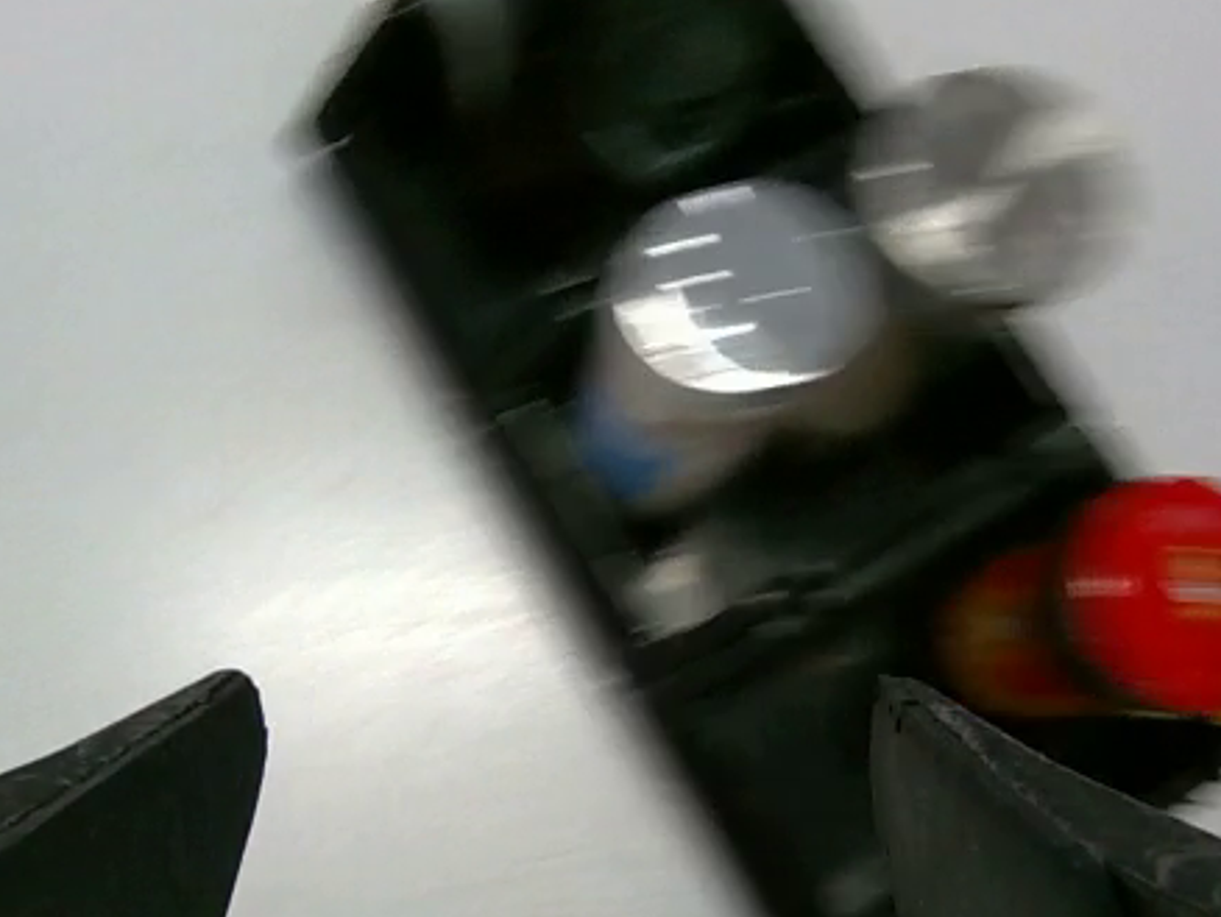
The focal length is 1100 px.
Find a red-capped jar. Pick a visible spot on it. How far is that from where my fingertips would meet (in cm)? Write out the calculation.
Where the fingertips would meet: at (561, 699), depth ≈ 14.9 cm
Red-capped jar: at (1169, 606), depth ≈ 25.9 cm
Forward = object depth - fingertip depth = 25.9 - 14.9 = 11.0 cm
Right of the fingertips ≈ 14.1 cm
Down from the fingertips ≈ -1.0 cm
Total distance = √(forward² + right² + down²) = √(11.0² + 14.1² + (-1.0)²) = 17.9 cm
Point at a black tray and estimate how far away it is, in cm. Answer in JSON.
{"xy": [494, 218], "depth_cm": 39.7}
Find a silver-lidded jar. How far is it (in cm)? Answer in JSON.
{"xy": [991, 182], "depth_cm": 29.2}
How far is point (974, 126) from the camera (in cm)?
29.5
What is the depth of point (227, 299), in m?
0.417
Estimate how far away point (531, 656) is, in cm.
40.3
